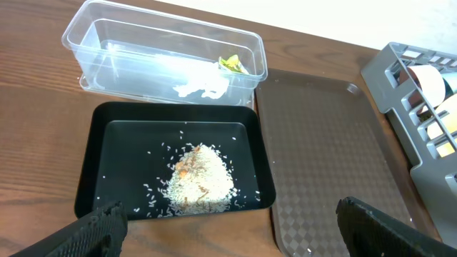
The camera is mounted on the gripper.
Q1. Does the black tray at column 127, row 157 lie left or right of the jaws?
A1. From the hand's current position, the black tray at column 127, row 157 is to the left.

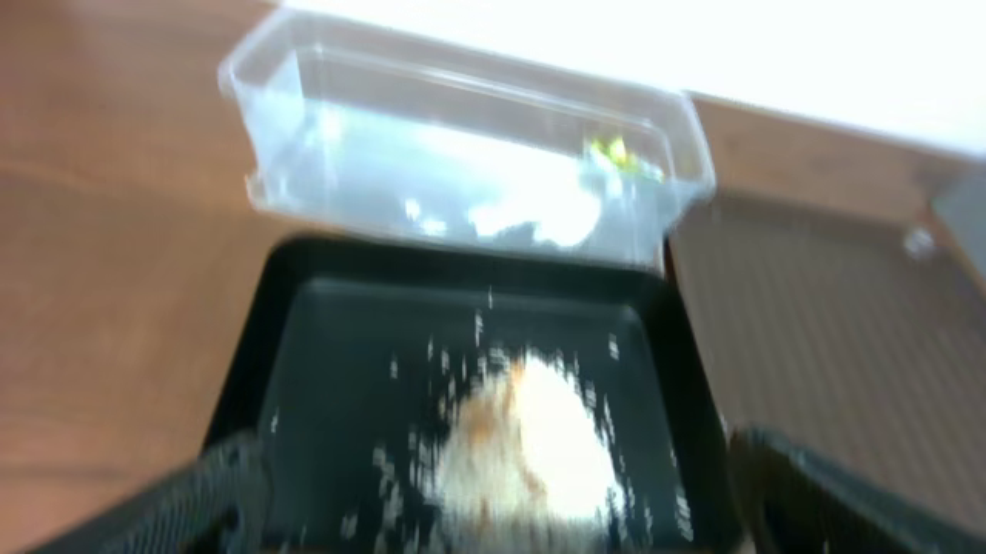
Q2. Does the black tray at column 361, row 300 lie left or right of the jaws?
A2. From the hand's current position, the black tray at column 361, row 300 is to the left.

